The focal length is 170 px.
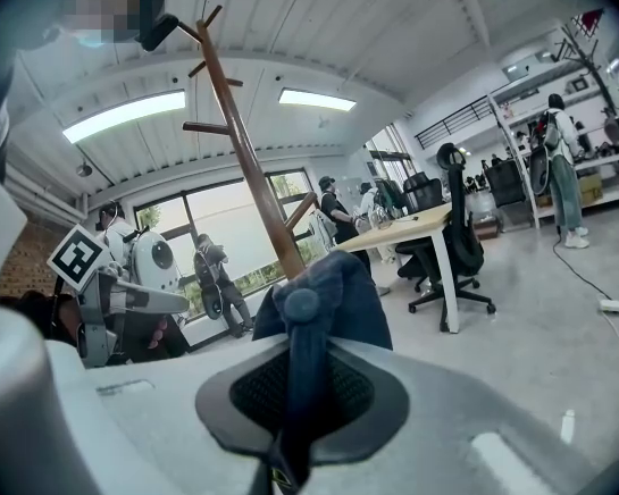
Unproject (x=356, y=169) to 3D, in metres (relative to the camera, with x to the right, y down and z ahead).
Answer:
(1.204, -2.015, 4.140)

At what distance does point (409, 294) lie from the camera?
1.550 m

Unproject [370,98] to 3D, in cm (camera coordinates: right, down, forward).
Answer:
(103.7, -252.6, 227.5)

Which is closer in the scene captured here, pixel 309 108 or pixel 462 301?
pixel 462 301

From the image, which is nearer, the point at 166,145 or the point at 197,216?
the point at 166,145

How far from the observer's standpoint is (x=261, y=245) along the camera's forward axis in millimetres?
3139

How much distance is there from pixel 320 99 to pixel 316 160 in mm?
1884

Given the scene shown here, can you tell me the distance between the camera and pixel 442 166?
80.5 cm

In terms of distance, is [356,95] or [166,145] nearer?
[166,145]

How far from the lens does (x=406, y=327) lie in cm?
113.3

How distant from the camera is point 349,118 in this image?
111.21 inches

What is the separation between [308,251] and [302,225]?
1.843 ft

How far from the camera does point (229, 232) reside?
289.8cm

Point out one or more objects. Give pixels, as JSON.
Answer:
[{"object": "cap", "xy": [335, 286]}]

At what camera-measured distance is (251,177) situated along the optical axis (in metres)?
0.256

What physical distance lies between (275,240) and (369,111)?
12.305 feet

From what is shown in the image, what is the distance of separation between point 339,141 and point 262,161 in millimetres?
1920

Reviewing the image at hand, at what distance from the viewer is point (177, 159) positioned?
2079mm
